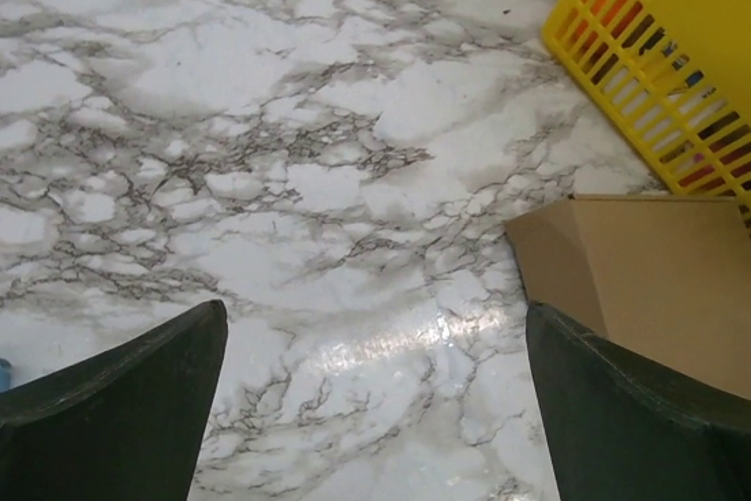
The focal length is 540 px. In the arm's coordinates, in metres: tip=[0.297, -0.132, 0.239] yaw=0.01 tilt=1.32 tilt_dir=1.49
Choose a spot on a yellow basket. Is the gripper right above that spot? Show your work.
Yellow basket: at (688, 22)
Spot straight below the gripper: (273, 412)
Offset right in the picture ≈ 0.284 m
Offset up in the picture ≈ 0.295 m
Picture right, in the arm's axes = (cos(yaw), sin(yaw)) = (cos(0.01), sin(0.01)) = (1.000, 0.010)
Picture up, in the arm's axes = (-sin(yaw), cos(yaw)) = (-0.010, 1.000)
Move = offset right · picture right + offset up · picture up = 0.284 · (1.000, 0.010) + 0.295 · (-0.010, 1.000) = (0.281, 0.298) m
Goal = tip + move = (0.297, -0.132) + (0.281, 0.298) = (0.578, 0.166) m
Distance to move = √(0.281² + 0.298²) = 0.410 m
Lined up (within 0.02 m)? 0.410 ≥ 0.02, so no
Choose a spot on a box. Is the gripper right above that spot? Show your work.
Box: at (658, 273)
Spot straight below the gripper: (273, 412)
Offset right in the picture ≈ 0.275 m
Offset up in the picture ≈ 0.105 m
Picture right, in the arm's axes = (cos(yaw), sin(yaw)) = (cos(0.01), sin(0.01)) = (1.000, 0.010)
Picture up, in the arm's axes = (-sin(yaw), cos(yaw)) = (-0.010, 1.000)
Move = offset right · picture right + offset up · picture up = 0.275 · (1.000, 0.010) + 0.105 · (-0.010, 1.000) = (0.274, 0.108) m
Goal = tip + move = (0.297, -0.132) + (0.274, 0.108) = (0.571, -0.024) m
Distance to move = √(0.274² + 0.108²) = 0.295 m
Lined up (within 0.02 m)? 0.295 ≥ 0.02, so no
